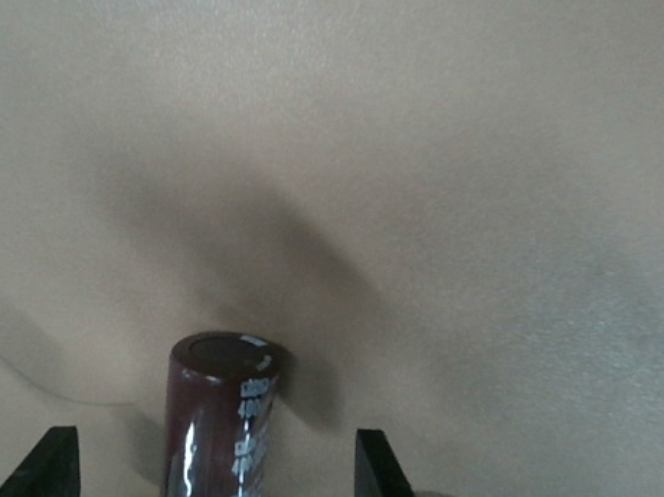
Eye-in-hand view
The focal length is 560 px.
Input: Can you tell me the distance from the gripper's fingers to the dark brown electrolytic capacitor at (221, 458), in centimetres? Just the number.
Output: 2.3
